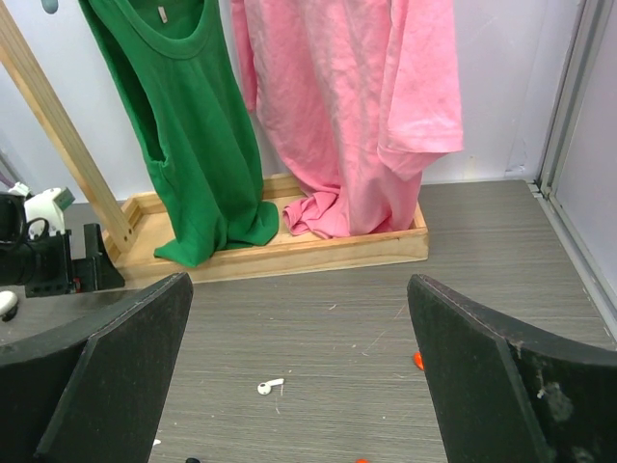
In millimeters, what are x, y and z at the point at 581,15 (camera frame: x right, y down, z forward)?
(401, -316, 541)

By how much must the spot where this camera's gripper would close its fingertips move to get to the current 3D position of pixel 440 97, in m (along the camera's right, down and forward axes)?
(0.129, -0.146, 0.201)

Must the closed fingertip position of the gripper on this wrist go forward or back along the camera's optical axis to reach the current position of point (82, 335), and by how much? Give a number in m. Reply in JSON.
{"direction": "back", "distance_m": 0.064}

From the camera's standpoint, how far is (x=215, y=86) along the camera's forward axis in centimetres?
54.7

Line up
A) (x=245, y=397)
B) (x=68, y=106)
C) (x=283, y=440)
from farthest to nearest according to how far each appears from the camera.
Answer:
(x=68, y=106) → (x=245, y=397) → (x=283, y=440)

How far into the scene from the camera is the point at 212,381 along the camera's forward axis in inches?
18.74

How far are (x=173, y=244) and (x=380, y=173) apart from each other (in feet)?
1.107

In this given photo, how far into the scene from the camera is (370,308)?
52.5 cm

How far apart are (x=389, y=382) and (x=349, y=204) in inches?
9.64

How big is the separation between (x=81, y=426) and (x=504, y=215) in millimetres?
672

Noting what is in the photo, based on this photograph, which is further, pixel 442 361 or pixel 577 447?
pixel 442 361

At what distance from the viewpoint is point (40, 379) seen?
0.219ft

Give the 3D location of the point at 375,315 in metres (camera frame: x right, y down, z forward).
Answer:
(0.098, 0.108, 0.513)

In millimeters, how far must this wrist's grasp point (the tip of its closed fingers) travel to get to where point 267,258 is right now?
442

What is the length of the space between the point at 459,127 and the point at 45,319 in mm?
673

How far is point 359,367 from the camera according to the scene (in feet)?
1.502

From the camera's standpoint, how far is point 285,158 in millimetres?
684

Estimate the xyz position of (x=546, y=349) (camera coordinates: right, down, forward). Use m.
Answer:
(0.046, 0.022, 0.072)

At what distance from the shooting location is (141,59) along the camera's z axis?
39.8 centimetres

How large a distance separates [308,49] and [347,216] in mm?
252

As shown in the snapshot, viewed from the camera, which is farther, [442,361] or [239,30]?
[239,30]

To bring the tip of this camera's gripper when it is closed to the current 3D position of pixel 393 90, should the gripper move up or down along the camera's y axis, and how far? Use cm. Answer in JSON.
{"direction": "up", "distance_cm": 15.2}

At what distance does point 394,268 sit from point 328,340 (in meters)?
0.159

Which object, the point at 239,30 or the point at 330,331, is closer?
the point at 330,331

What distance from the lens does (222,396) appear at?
458mm

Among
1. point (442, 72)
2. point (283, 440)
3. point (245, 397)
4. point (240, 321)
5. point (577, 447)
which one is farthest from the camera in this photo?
point (240, 321)

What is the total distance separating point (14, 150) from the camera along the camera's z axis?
878mm
